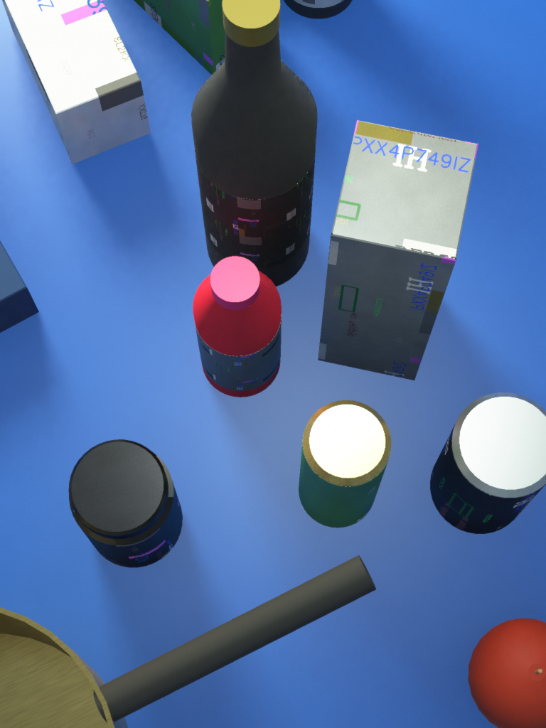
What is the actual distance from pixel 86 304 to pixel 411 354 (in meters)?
0.24

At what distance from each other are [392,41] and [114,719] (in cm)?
56.0

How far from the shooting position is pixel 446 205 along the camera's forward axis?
70.8cm

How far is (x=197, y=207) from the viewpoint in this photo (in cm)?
94.7

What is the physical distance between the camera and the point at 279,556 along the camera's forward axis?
86.4 centimetres

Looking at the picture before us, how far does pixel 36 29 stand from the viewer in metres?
0.91

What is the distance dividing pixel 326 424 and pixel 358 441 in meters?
0.02

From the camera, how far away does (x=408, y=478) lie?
881mm

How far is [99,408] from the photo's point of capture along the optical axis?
2.945ft

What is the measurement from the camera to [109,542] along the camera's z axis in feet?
2.55

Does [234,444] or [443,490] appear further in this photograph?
[234,444]

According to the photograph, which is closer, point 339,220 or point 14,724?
point 339,220

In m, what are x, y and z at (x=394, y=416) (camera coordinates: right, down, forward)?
(0.086, 0.037, 0.896)

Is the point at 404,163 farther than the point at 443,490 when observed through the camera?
No

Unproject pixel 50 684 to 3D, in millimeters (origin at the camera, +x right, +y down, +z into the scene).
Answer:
(-146, 211, 833)

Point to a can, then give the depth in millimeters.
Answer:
[343,462], 747 millimeters

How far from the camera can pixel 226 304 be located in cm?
76.7

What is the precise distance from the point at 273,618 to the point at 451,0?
0.54 meters
